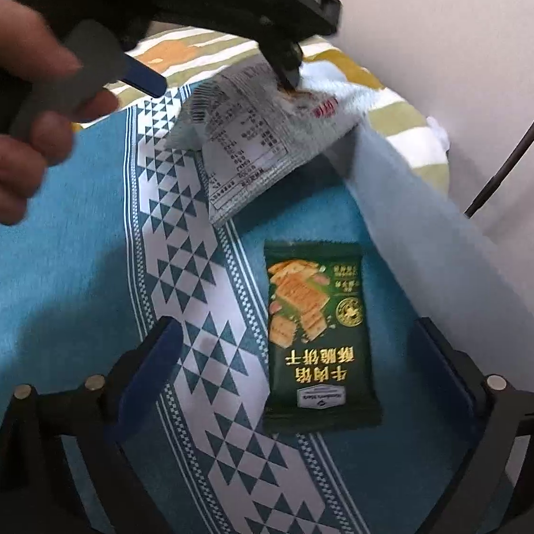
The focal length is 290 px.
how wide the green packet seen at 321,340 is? Measured across, the green packet seen at 321,340 comes to 0.048 metres.
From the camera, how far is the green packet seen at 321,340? The range from the camera to the green packet seen at 321,340 is 0.129 metres.
